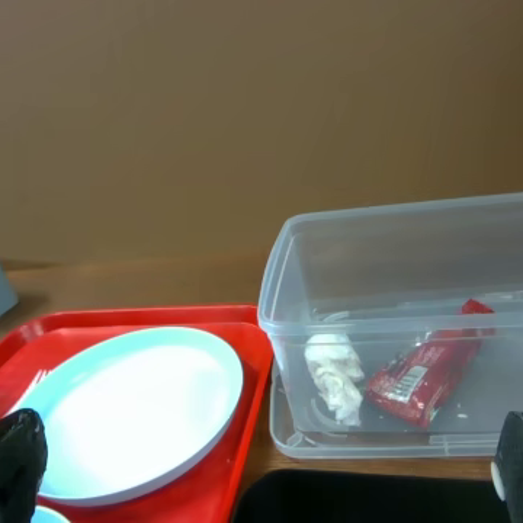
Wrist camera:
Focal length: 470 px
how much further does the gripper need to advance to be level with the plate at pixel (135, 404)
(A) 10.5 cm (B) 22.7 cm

(B)

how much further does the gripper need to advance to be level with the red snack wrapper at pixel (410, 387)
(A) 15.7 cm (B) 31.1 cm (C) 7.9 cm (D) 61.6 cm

(A)

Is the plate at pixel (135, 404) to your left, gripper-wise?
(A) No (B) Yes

(B)

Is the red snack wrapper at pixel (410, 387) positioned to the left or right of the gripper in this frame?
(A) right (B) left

(A)

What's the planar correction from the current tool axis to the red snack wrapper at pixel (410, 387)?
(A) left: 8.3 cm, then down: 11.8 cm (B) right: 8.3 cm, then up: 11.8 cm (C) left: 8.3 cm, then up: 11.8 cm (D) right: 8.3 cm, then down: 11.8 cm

(D)

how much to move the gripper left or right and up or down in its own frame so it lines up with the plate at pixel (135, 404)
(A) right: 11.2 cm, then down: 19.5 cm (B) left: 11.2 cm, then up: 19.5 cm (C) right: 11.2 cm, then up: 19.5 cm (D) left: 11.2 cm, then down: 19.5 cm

(D)

